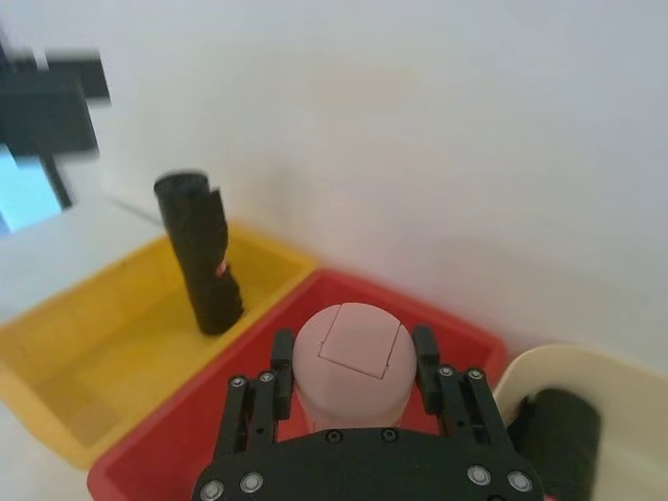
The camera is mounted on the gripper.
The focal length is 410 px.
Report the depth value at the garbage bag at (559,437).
about 26.6 cm
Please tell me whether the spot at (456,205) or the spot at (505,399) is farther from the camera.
the spot at (456,205)
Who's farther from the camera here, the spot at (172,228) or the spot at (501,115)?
the spot at (172,228)
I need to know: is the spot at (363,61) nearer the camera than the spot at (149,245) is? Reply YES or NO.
YES
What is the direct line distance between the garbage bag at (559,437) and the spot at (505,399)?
about 3.9 cm
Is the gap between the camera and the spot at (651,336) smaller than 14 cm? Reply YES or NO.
NO
